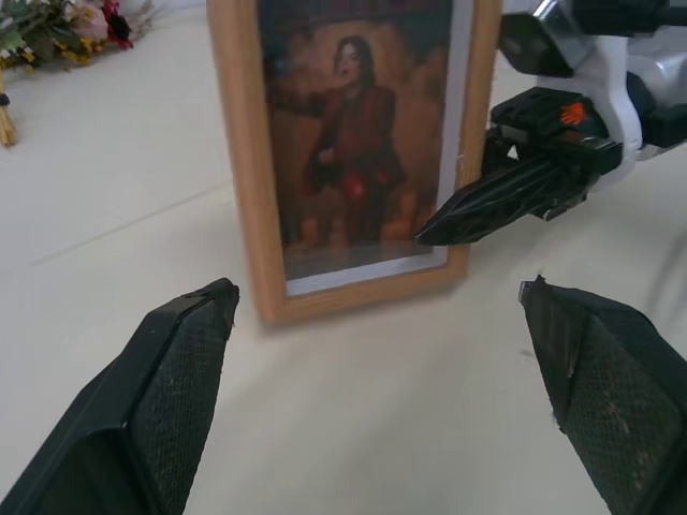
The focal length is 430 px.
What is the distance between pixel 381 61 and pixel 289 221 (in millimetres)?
79

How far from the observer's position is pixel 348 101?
7.01 inches

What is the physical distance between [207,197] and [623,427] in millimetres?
290

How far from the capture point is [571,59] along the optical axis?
18.8 cm

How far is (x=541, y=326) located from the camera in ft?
0.302

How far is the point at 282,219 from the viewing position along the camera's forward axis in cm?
19.4

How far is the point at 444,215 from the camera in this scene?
0.640 feet

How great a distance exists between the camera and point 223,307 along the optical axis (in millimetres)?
96

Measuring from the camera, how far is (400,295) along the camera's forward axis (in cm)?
22.5

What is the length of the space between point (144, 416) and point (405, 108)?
0.164m

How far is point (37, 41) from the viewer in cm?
52.1

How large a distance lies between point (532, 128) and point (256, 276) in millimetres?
149

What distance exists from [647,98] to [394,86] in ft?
0.405

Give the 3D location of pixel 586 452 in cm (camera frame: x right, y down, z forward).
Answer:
(4.4, 3.5, 7.5)

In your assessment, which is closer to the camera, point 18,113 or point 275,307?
point 275,307

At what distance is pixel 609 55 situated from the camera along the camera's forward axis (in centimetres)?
18.3

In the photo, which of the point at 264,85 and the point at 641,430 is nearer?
the point at 641,430

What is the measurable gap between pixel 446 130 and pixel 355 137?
0.043 meters

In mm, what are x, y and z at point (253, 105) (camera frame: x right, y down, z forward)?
(-35, -60, 165)

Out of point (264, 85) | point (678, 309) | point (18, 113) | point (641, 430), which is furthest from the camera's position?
point (18, 113)

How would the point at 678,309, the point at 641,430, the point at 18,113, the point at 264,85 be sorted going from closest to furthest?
the point at 641,430, the point at 264,85, the point at 678,309, the point at 18,113

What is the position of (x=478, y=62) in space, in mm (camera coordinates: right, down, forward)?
(58, -85, 182)

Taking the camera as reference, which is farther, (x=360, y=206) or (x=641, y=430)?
(x=360, y=206)
